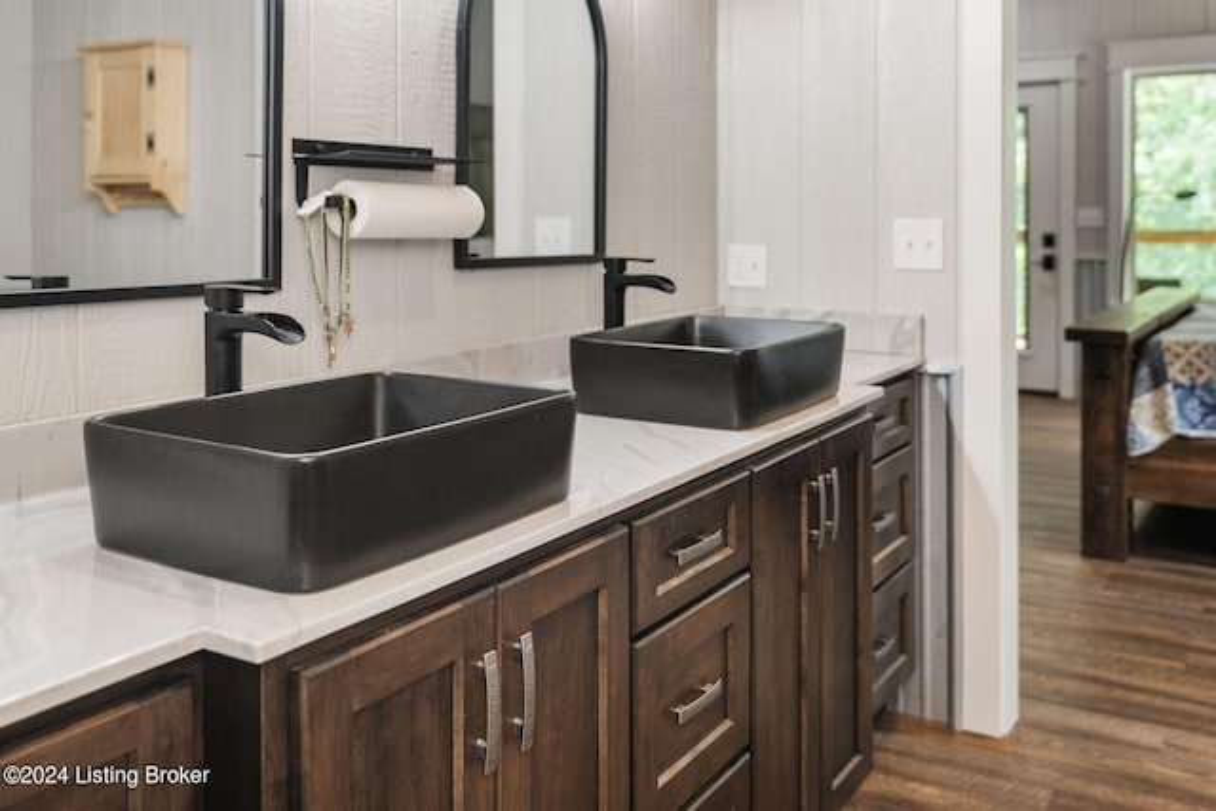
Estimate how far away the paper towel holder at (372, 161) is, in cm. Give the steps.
Endpoints: (292, 162), (474, 162)
True size ≈ 27.5 cm
Apparent size = 474 − 292 = 182 px
Focal length ≈ 1200 px
Depth = focal length × true size / apparent size = 1200 × 27.5 / 182 = 181.3 cm
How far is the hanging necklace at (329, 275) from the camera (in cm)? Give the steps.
Endpoints: (330, 194), (330, 369)
True size ≈ 27.0 cm
Apparent size = 369 − 194 = 175 px
Depth = focal length × true size / apparent size = 1200 × 27.0 / 175 = 185.1 cm
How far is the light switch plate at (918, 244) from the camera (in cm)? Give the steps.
Endpoints: (892, 244), (944, 244)
True size ≈ 12.0 cm
Apparent size = 944 − 892 = 52 px
Depth = focal length × true size / apparent size = 1200 × 12.0 / 52 = 276.9 cm
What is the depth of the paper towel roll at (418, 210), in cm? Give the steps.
Endpoints: (354, 210), (485, 210)
True size ≈ 20.4 cm
Apparent size = 485 − 354 = 131 px
Depth = focal length × true size / apparent size = 1200 × 20.4 / 131 = 186.9 cm
